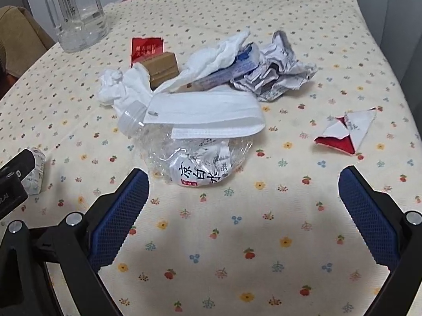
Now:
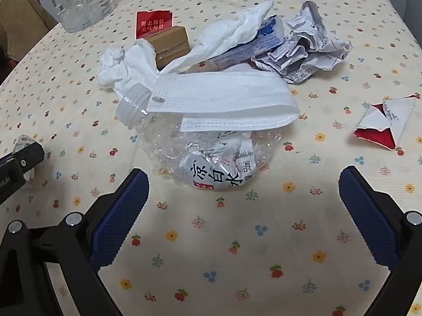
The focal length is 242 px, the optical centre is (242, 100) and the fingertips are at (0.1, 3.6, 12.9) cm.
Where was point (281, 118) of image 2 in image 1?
[251, 128]
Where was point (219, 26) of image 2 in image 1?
[203, 53]
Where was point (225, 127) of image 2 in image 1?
[207, 135]
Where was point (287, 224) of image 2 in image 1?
[259, 215]
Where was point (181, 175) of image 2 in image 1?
[171, 174]
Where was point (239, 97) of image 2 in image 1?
[219, 111]
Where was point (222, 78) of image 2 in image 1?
[206, 96]
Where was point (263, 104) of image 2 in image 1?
[237, 116]
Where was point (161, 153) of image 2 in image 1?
[155, 157]
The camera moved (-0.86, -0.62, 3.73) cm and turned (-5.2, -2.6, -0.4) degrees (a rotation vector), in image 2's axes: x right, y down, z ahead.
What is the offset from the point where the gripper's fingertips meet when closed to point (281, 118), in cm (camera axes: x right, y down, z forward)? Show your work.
In image 1: (251, 128)
Lens distortion: small
Without the rotation = (251, 128) rotated by (5.2, 2.6, 0.4) degrees = (262, 106)
Parallax in x = 262 - 281 = -19 px
Pixels from centre = 262 - 242 = 20 px
Depth = (focal length · move right - pixels from centre · move ahead) / parallax = (242 · (-0.86) - 20 · 3.73) / (-19) = (-208.12 - 74.6) / (-19) = -282.72 / (-19) = 14.9 cm
Right of the camera = (x - centre x) · depth / focal length = (281 - 242) · 14.9 / 242 = 2.4 cm
Down from the camera = (y - centre y) · depth / focal length = (118 - 100) · 14.9 / 242 = 1.1 cm
From the fingertips = (right, down, depth) - fingertips = (2.4, 1.1, 14.9) - (0.1, 3.6, 12.9) = (2.3, -2.5, 2.0) cm
Between the fingers? no
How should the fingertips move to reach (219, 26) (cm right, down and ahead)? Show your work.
In image 1: (203, 53)
Lens distortion: small
Without the rotation = (203, 53) rotated by (5.2, 2.6, 0.4) degrees = (214, 30)
Parallax in x = 214 - 219 = -5 px, too small to triangulate
Estimated depth ≈ 20.0 cm
Right of the camera ≈ -2.0 cm
Down from the camera ≈ -6.3 cm
From the fingertips = (right, down, depth) - fingertips = (-2.0, -6.3, 20.0) - (0.1, 3.6, 12.9) = (-2.1, -9.9, 7.1) cm
Between the fingers? no
